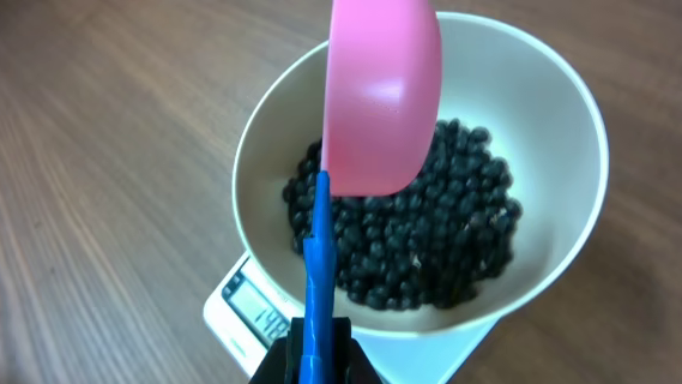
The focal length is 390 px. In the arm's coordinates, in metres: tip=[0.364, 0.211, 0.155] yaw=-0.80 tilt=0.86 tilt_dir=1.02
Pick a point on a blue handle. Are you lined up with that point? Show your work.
Blue handle: at (315, 373)
Where the gripper would land if lowered straight down: (317, 358)
Error right in the picture: about 0.006 m
Error up in the picture: about -0.004 m
Picture right, in the arm's axes = (cos(yaw), sin(yaw)) = (cos(-0.80), sin(-0.80)) = (0.697, -0.717)
Picture up, in the arm's axes = (-sin(yaw), cos(yaw)) = (0.717, 0.697)
Move = error right * picture right + error up * picture up = 0.006 * (0.697, -0.717) + (-0.004) * (0.717, 0.697) = (0.001, -0.007) m
Goal = tip + move = (0.364, 0.211) + (0.001, -0.007) = (0.365, 0.204) m
Distance to move = sqrt(0.001^2 + (-0.007)^2) = 0.007 m
Lined up (within 0.02 m)? 0.007 < 0.02, so yes
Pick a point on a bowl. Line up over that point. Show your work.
Bowl: at (515, 91)
Where the gripper would land if lowered straight down: (317, 358)
Error right in the picture: about 0.080 m
Error up in the picture: about 0.131 m
Picture right, in the arm's axes = (cos(yaw), sin(yaw)) = (cos(-0.80), sin(-0.80)) = (0.697, -0.717)
Picture up, in the arm's axes = (-sin(yaw), cos(yaw)) = (0.717, 0.697)
Move = error right * picture right + error up * picture up = 0.080 * (0.697, -0.717) + 0.131 * (0.717, 0.697) = (0.150, 0.034) m
Goal = tip + move = (0.364, 0.211) + (0.150, 0.034) = (0.514, 0.245) m
Distance to move = sqrt(0.150^2 + 0.034^2) = 0.154 m
Lined up already (within 0.02 m)? 0.154 >= 0.02, so no
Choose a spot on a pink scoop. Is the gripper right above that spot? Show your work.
Pink scoop: at (385, 49)
Where the gripper would land if lowered straight down: (317, 358)
Error right in the picture: about 0.023 m
Error up in the picture: about 0.078 m
Picture right, in the arm's axes = (cos(yaw), sin(yaw)) = (cos(-0.80), sin(-0.80)) = (0.697, -0.717)
Picture up, in the arm's axes = (-sin(yaw), cos(yaw)) = (0.717, 0.697)
Move = error right * picture right + error up * picture up = 0.023 * (0.697, -0.717) + 0.078 * (0.717, 0.697) = (0.072, 0.038) m
Goal = tip + move = (0.364, 0.211) + (0.072, 0.038) = (0.436, 0.249) m
Distance to move = sqrt(0.072^2 + 0.038^2) = 0.081 m
Lined up (within 0.02 m)? 0.081 >= 0.02, so no
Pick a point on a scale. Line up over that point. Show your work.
Scale: at (248, 312)
Where the gripper would land if lowered straight down: (317, 358)
Error right in the picture: about -0.092 m
Error up in the picture: about 0.037 m
Picture right, in the arm's axes = (cos(yaw), sin(yaw)) = (cos(-0.80), sin(-0.80)) = (0.697, -0.717)
Picture up, in the arm's axes = (-sin(yaw), cos(yaw)) = (0.717, 0.697)
Move = error right * picture right + error up * picture up = -0.092 * (0.697, -0.717) + 0.037 * (0.717, 0.697) = (-0.038, 0.092) m
Goal = tip + move = (0.364, 0.211) + (-0.038, 0.092) = (0.326, 0.303) m
Distance to move = sqrt((-0.038)^2 + 0.092^2) = 0.100 m
Lined up already (within 0.02 m)? 0.100 >= 0.02, so no
